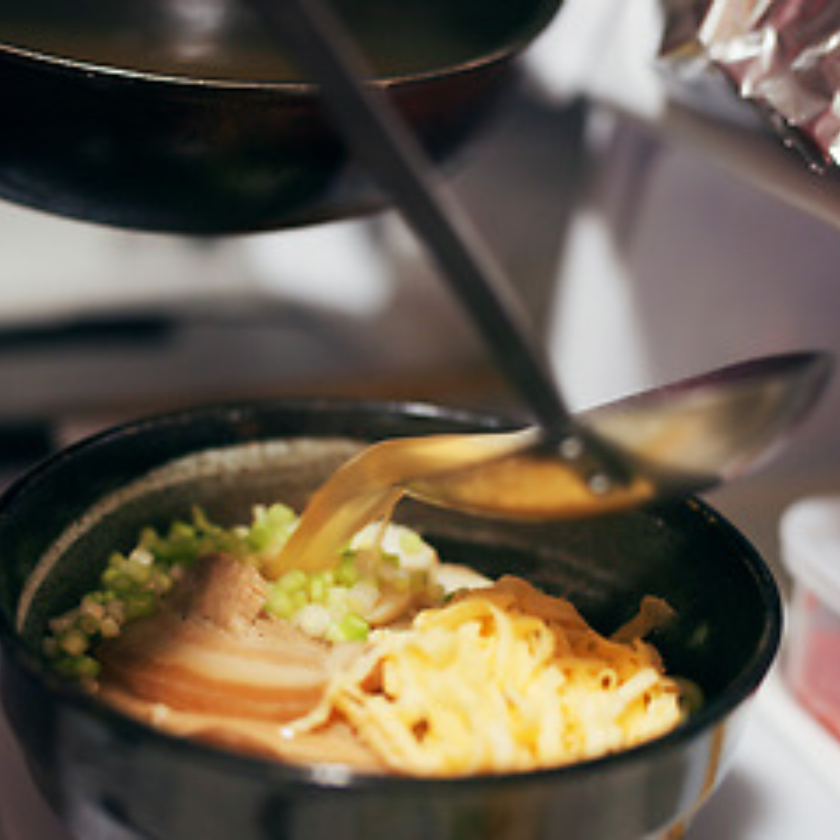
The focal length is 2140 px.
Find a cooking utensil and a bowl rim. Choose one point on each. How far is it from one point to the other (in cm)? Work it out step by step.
Cooking utensil: at (638, 439), depth: about 45.5 cm
Bowl rim: at (344, 775), depth: about 43.9 cm
Difference across the image: about 9.3 cm
Depth difference = 45.5 - 43.9 = 1.6 cm
Distance = sqrt(difference across the image^2 + depth difference^2) = sqrt(9.3^2 + 1.6^2) = 9.4 cm
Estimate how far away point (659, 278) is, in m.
0.69
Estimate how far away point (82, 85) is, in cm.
50.9
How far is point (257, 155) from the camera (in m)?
0.54
